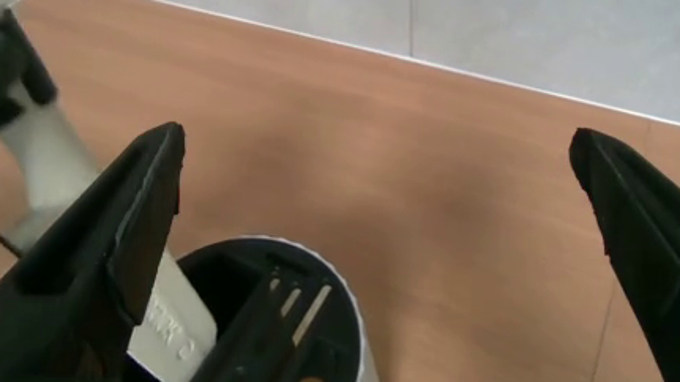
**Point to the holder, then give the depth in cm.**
(257, 343), 28.3 cm

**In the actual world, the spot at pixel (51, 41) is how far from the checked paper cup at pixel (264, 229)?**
I'd need a view that shows the checked paper cup, and this one doesn't.

